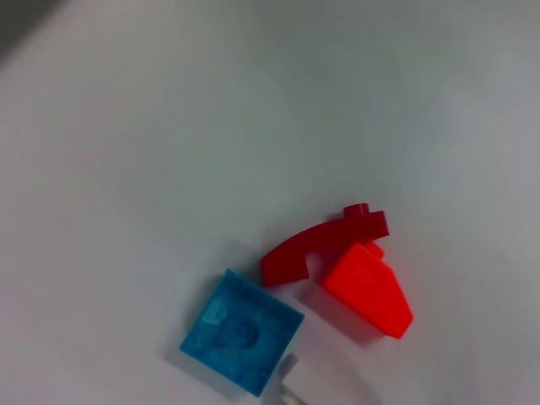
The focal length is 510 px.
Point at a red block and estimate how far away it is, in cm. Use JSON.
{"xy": [360, 282], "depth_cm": 17.7}
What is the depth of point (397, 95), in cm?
20.0
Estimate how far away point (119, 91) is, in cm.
19.3
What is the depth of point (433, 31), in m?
0.205
